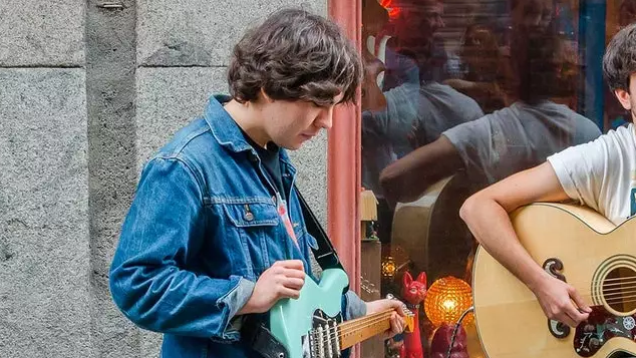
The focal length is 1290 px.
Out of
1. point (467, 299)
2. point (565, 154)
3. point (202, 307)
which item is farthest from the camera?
point (467, 299)

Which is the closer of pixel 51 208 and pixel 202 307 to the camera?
pixel 202 307

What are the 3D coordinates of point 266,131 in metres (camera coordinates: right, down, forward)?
(-0.13, -0.12, 3.18)

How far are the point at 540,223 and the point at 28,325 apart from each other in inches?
70.9

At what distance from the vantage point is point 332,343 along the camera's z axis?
3191 millimetres

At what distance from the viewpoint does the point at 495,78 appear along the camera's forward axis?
16.3 ft

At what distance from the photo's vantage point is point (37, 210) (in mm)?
4521

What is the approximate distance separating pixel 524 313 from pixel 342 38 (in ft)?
4.43

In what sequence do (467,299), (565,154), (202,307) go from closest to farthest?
(202,307), (565,154), (467,299)

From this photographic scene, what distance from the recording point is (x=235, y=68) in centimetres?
317

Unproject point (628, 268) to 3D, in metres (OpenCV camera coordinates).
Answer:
(0.94, 0.27, 3.84)

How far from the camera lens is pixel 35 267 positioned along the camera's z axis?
4531 mm

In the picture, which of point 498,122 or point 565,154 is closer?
point 565,154

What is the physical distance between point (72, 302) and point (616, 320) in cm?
187

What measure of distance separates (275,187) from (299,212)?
0.20m

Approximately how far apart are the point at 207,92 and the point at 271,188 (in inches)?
51.9

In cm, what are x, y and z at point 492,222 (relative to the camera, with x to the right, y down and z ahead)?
(56, 14, 415)

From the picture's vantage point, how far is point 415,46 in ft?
16.2

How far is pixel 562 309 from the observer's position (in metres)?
3.93

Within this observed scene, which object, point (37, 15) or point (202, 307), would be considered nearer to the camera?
point (202, 307)

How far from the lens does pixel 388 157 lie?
4.91 metres

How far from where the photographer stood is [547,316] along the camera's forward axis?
4021 mm

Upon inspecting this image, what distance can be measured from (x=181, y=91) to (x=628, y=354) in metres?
1.75
